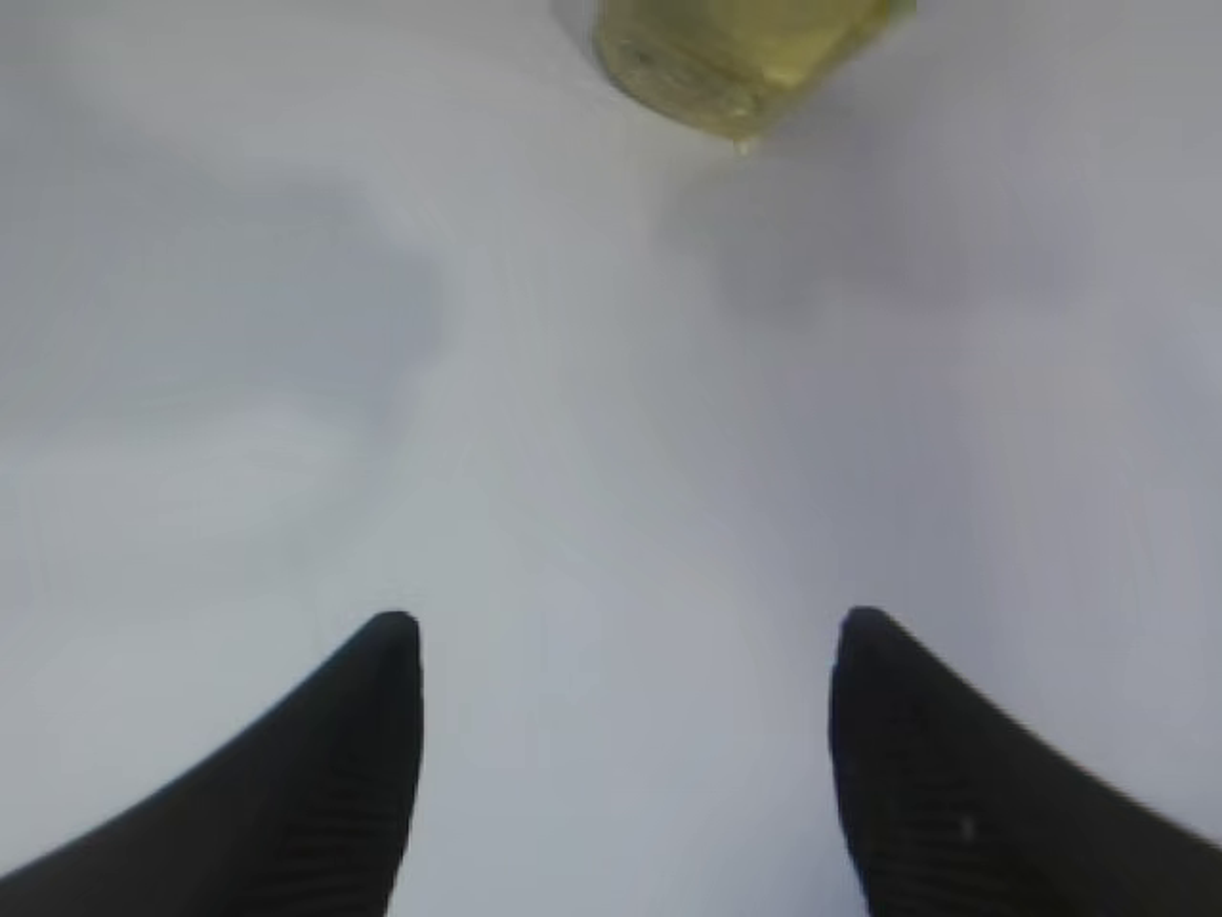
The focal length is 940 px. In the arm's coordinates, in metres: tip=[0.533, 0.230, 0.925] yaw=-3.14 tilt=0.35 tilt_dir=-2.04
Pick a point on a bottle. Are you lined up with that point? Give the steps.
Bottle: at (722, 67)
Going straight down, the gripper lands at: (532, 504)
Error right in the picture ≈ 0.046 m
Error up in the picture ≈ 0.118 m
Picture right, in the arm's axes = (cos(yaw), sin(yaw)) = (cos(-3.14), sin(-3.14)) = (-1.000, -0.002)
Picture up, in the arm's axes = (-sin(yaw), cos(yaw)) = (0.002, -1.000)
Move = error right × picture right + error up × picture up = 0.046 × (-1.000, -0.002) + 0.118 × (0.002, -1.000) = (-0.046, -0.118) m
New position = tip + move = (0.533, 0.230) + (-0.046, -0.118) = (0.487, 0.112) m
Length of the move = √((-0.046)² + (-0.118)²) = 0.127 m
Lined up (within 0.02 m)? 0.127 ≥ 0.02, so no
